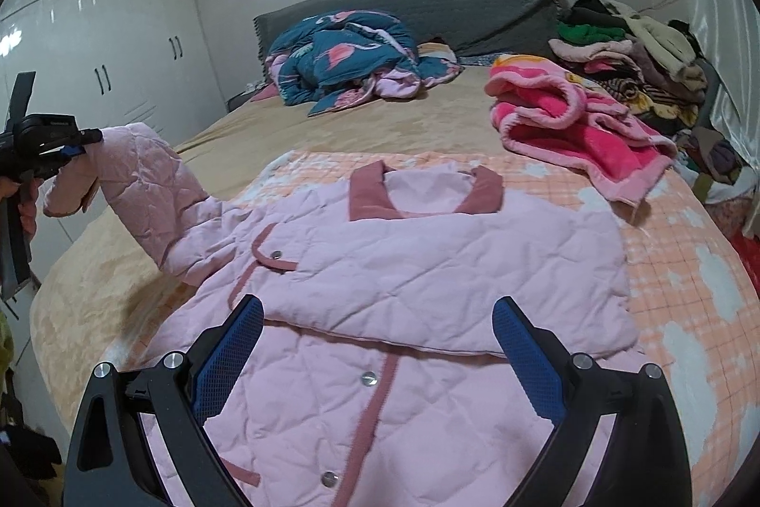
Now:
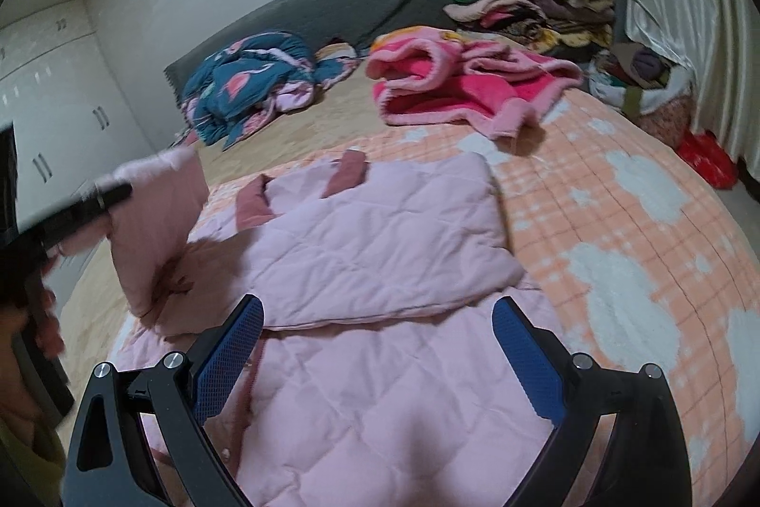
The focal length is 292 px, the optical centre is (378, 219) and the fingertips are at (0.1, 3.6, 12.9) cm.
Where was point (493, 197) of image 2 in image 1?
[626, 264]
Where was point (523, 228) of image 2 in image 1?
[635, 295]
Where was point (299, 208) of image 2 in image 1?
[443, 217]
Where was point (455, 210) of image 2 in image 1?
[604, 270]
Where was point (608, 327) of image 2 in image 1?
[681, 395]
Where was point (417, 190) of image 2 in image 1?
[569, 238]
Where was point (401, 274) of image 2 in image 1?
[560, 319]
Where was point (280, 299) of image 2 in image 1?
[437, 319]
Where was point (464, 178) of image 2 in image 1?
[608, 239]
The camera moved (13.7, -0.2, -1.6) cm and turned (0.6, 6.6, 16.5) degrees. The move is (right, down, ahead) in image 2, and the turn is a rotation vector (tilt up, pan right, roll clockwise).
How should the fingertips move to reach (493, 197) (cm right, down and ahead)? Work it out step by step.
Match in image 1: (626, 264)
Lens distortion: too large to triangulate
Depth by eye ≈ 28.6 cm
Right of the camera ≈ 11.9 cm
Down from the camera ≈ -2.2 cm
From the fingertips = (right, down, depth) − fingertips = (11.9, -2.2, 28.6) − (0.1, 3.6, 12.9) = (11.8, -5.8, 15.7) cm
Between the fingers? no
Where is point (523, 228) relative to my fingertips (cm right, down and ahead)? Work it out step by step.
Match in image 1: (635, 295)
Lens distortion: too large to triangulate
Depth by eye ≈ 29.4 cm
Right of the camera ≈ 16.0 cm
Down from the camera ≈ 1.0 cm
From the fingertips = (right, down, depth) − fingertips = (16.0, 1.0, 29.4) − (0.1, 3.6, 12.9) = (15.9, -2.6, 16.5) cm
Between the fingers? no
